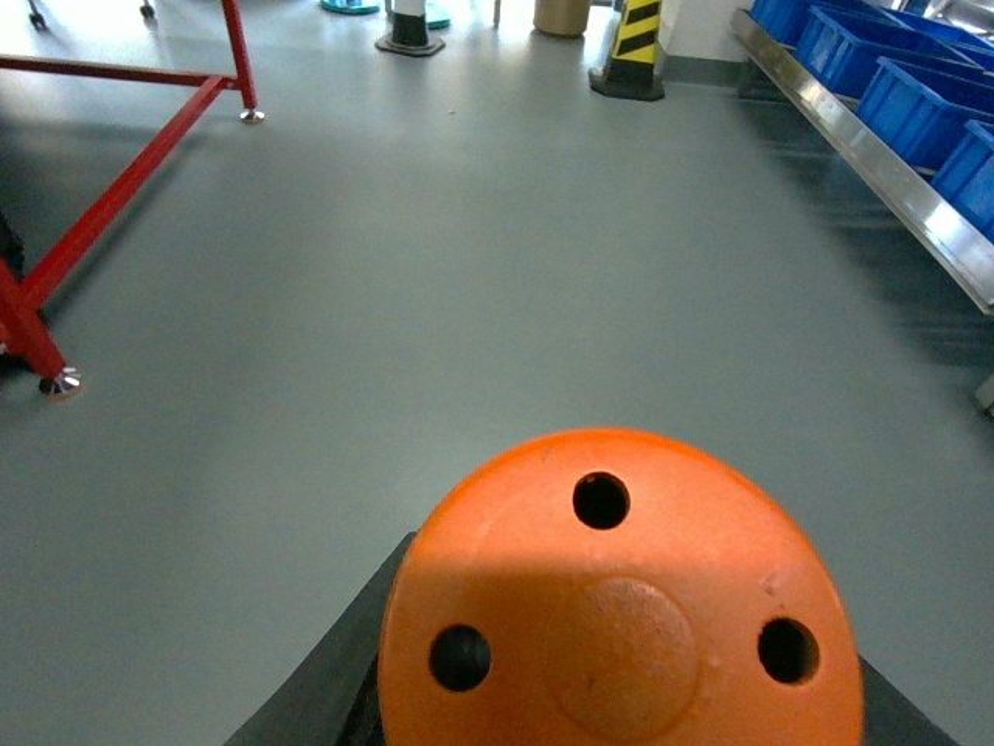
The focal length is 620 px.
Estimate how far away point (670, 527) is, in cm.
6.7
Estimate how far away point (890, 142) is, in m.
1.766
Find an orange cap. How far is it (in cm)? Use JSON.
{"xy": [622, 608], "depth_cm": 6.8}
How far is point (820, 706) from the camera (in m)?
0.066
